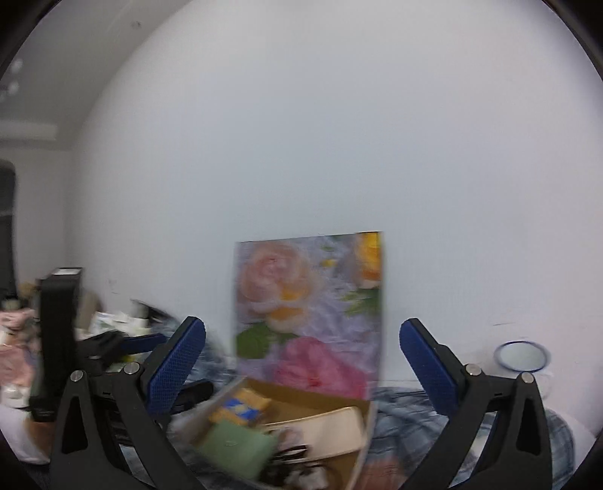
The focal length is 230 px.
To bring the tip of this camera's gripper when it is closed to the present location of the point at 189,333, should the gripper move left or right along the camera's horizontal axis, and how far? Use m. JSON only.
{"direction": "left", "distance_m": 0.049}

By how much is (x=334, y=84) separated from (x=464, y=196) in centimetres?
34.8

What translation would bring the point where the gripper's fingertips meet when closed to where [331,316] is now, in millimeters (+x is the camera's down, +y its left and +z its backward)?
(72, -51, -248)

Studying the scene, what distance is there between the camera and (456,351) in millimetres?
346

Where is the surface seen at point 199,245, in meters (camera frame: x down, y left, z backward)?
(-0.014, 0.260, -0.557)

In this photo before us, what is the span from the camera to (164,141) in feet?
2.017

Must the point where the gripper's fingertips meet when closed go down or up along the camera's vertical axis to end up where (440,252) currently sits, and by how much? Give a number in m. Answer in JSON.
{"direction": "up", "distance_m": 0.035}

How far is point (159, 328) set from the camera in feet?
1.730

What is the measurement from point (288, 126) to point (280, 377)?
1.678 ft

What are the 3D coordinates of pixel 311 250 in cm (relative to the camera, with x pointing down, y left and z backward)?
(-0.3, -1.8, -41.4)

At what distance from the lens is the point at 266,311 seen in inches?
17.11

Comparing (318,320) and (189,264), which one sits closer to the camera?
(318,320)

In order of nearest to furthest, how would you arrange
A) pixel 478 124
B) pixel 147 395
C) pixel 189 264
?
pixel 147 395 < pixel 478 124 < pixel 189 264

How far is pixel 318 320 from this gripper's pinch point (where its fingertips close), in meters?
0.271

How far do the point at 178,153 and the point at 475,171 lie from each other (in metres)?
0.752

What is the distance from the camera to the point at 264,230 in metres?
0.479

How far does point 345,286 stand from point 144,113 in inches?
39.98

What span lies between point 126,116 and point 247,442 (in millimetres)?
1347

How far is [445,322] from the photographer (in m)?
0.355

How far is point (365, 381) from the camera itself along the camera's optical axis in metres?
0.331

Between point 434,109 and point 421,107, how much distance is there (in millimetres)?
26

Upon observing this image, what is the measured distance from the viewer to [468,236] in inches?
13.10

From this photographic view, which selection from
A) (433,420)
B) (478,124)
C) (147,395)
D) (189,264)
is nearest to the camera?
(147,395)

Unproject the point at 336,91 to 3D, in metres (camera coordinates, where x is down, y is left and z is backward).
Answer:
(-0.339, -0.075, -0.402)

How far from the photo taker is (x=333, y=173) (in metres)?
0.419

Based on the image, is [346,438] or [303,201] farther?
[303,201]

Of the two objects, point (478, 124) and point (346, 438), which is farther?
point (478, 124)
